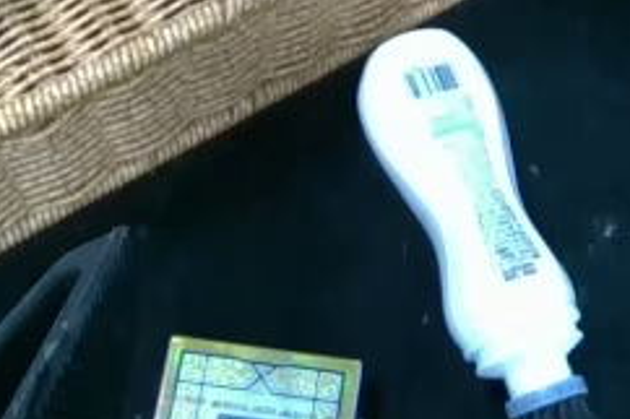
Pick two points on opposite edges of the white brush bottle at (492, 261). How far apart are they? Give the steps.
Actual size: about 13.5 cm
Edge pixels: (399, 38), (551, 403)
Size in the image = sqrt((551 - 399)^2 + (403 - 38)^2) = 395 px
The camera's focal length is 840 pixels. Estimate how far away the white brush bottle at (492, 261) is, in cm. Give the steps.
Distance from the camera = focal length * actual size / size in the image = 840 * 13.5 / 395 = 28.7 cm
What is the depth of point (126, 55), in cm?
24.6
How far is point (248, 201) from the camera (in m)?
0.306
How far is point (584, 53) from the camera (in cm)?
34.0
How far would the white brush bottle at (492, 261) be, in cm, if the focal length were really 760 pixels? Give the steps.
Distance from the camera = focal length * actual size / size in the image = 760 * 13.5 / 395 = 26.0 cm
